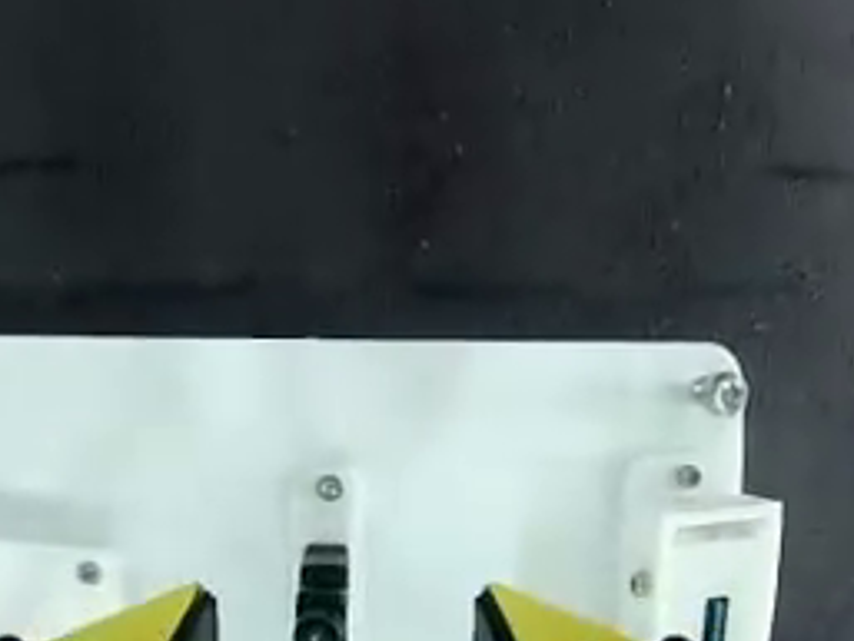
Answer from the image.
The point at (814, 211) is 0 mm above the work surface.
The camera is 150 mm above the work surface.
